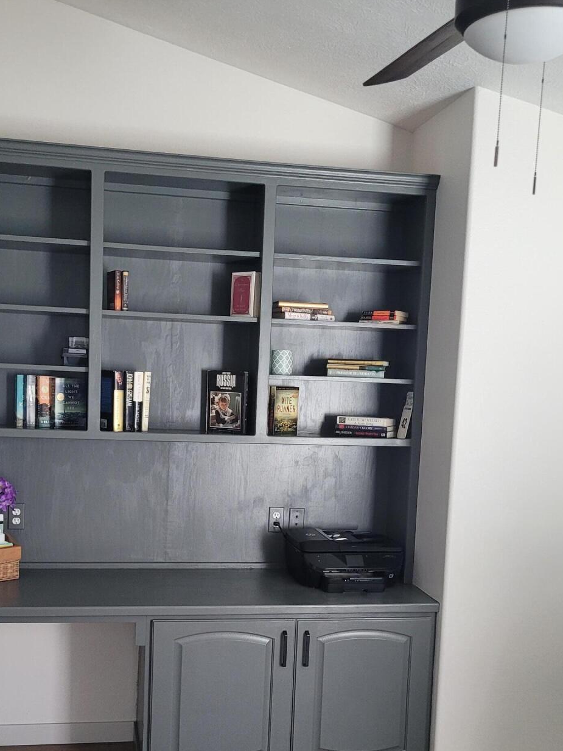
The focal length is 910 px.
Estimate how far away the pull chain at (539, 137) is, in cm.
196.5
